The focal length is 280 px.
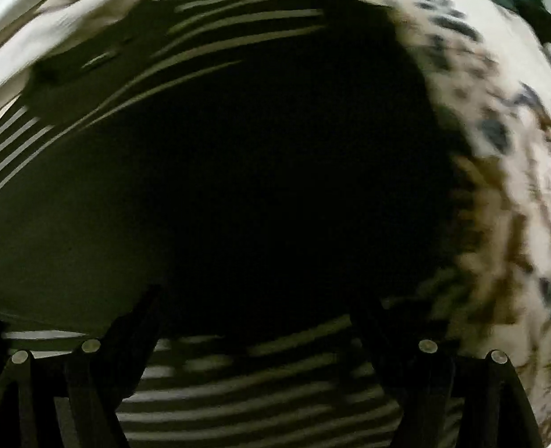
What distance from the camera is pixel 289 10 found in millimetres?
157

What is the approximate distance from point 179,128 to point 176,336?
117mm

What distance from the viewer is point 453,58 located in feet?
0.556

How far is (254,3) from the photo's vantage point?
0.514ft

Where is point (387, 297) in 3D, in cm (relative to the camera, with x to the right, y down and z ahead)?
(6.2, 4.0, 13.7)

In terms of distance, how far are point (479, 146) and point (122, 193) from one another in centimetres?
25.2

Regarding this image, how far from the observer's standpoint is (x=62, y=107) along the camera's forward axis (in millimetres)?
147

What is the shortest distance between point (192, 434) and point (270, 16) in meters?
0.283

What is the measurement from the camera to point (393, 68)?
15.5 cm

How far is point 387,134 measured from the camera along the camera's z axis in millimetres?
148

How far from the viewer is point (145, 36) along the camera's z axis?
153mm

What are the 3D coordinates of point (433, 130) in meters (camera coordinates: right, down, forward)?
(0.106, -0.060, 0.151)

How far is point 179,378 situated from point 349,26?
25.7 centimetres

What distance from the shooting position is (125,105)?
14.6cm
